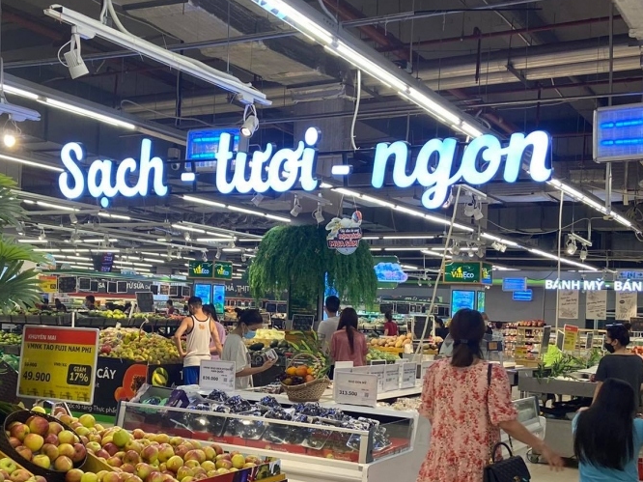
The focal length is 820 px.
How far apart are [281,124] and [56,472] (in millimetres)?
13651

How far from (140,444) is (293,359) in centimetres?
472

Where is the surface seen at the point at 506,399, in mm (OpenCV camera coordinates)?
(970, 837, 4331)

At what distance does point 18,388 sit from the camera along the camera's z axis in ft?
12.7

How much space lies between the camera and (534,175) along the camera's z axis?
844cm

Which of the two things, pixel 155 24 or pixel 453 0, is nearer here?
pixel 155 24

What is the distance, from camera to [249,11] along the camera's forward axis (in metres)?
9.08

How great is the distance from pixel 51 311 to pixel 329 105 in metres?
6.27

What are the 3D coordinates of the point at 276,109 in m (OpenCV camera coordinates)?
(-0.86, -2.45, 15.60)

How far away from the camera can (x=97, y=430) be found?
3.82 meters

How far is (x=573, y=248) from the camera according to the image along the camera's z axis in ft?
61.5

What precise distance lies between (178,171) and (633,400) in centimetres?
906

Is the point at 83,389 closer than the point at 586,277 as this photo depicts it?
Yes

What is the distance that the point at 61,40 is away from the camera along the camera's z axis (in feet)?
42.5

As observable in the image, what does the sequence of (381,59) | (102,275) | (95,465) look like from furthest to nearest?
1. (102,275)
2. (381,59)
3. (95,465)

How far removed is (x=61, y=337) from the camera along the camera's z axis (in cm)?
384

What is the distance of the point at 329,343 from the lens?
30.0 ft

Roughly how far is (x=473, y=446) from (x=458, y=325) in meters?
0.65

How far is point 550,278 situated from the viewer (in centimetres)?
3106

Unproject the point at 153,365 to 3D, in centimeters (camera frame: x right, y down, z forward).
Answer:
(-220, 163, 1046)

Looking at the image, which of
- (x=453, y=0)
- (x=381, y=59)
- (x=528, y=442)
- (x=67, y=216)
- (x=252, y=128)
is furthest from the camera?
(x=67, y=216)

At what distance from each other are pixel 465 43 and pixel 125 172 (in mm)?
5742

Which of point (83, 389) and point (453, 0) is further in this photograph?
point (453, 0)
